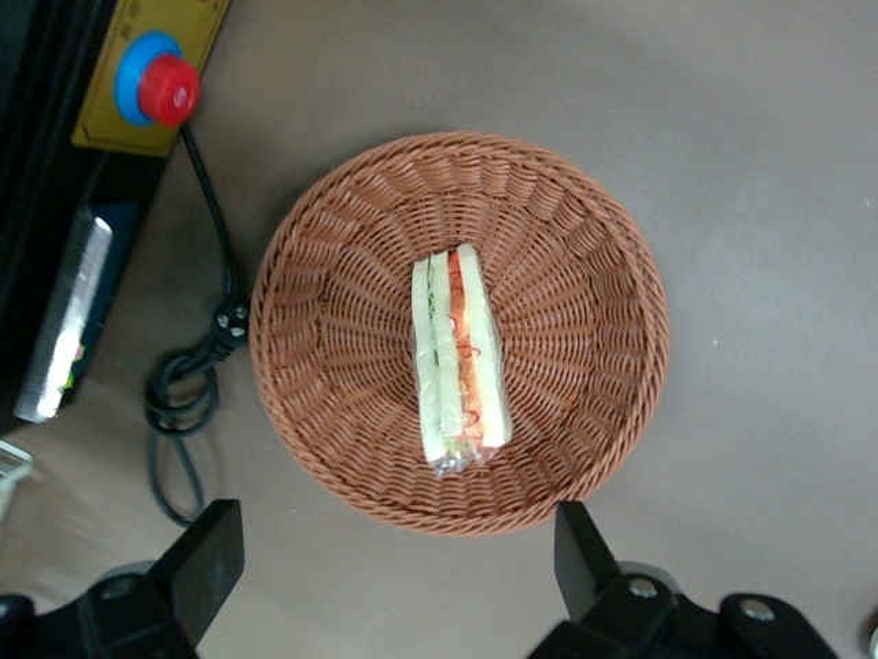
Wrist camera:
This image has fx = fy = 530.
Input: Is the red button nearer to the camera than the round reddish-brown wicker basket, or the other way round?
Output: the red button
Input: Hey, how wide's the round reddish-brown wicker basket, in inches?
Output: around 11.4 inches
Input: What distance is the sandwich from the camera at, in inches?
Output: around 13.1 inches
